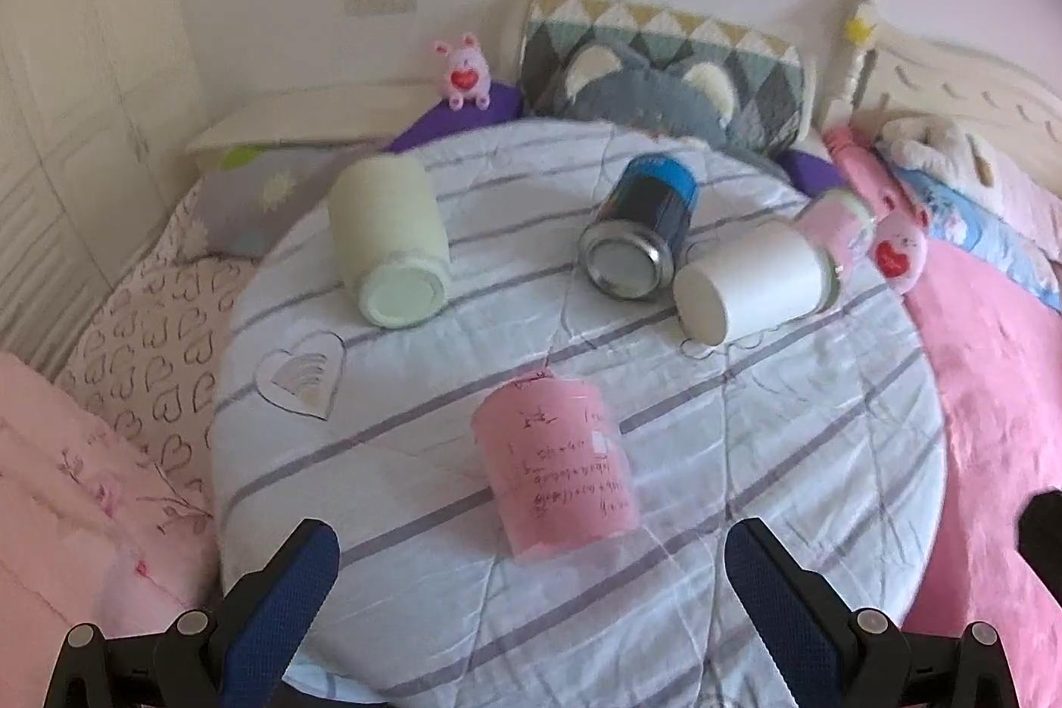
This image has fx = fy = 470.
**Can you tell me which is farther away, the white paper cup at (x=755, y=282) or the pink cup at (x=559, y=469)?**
The white paper cup, I'd say.

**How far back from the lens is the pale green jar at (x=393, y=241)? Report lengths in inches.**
Looks like 9.7 inches.

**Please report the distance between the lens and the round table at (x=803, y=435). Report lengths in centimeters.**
The round table at (x=803, y=435) sits about 24.2 centimeters away.

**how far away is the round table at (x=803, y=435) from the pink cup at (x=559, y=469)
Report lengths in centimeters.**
Around 16.6 centimeters, point to point.

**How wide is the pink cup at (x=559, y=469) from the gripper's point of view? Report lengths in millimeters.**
Around 56 millimeters across.

